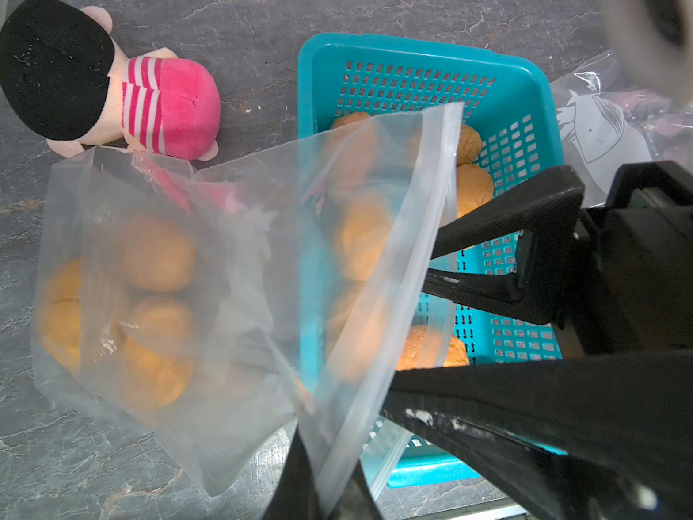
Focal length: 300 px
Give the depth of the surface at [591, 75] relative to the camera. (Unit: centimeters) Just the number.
42.7

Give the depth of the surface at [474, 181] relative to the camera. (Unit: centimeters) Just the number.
34.2

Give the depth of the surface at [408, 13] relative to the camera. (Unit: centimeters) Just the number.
43.2

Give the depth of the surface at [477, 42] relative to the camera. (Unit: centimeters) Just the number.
45.2

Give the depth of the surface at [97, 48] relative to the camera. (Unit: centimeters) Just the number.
25.1

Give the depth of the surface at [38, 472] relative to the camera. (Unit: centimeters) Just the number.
25.3

